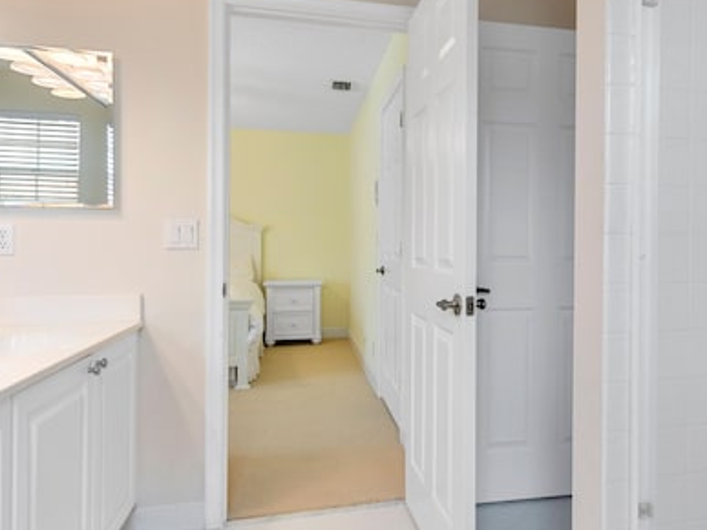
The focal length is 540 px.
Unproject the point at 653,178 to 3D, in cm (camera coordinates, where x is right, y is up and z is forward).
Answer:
(65, 19, 108)

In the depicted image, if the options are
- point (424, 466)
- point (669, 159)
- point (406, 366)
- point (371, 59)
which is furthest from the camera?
point (371, 59)

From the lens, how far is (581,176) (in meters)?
1.20

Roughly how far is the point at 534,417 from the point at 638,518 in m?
1.28

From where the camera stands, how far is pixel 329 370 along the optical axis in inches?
187

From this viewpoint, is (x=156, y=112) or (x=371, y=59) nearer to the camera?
(x=156, y=112)

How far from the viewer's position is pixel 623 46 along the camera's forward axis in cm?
107

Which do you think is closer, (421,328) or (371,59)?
(421,328)

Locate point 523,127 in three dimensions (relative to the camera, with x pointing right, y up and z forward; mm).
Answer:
(752, 608, 2276)

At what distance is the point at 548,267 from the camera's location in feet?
7.55

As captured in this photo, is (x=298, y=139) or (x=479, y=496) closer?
(x=479, y=496)

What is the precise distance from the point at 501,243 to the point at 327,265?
4.11 meters

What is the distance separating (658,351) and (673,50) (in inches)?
26.4

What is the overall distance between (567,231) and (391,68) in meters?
1.67

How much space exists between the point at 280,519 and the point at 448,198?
1.49 meters

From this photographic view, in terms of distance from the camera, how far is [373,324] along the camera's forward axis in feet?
13.8

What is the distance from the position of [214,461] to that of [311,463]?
2.26 feet

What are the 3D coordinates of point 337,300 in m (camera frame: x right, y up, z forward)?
(-0.15, -0.40, 6.31)

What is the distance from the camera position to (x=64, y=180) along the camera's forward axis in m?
2.18

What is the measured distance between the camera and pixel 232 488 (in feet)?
8.39

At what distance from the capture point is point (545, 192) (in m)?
2.29

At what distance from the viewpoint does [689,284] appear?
3.70 feet

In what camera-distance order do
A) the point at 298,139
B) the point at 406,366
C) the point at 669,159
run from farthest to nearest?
1. the point at 298,139
2. the point at 406,366
3. the point at 669,159
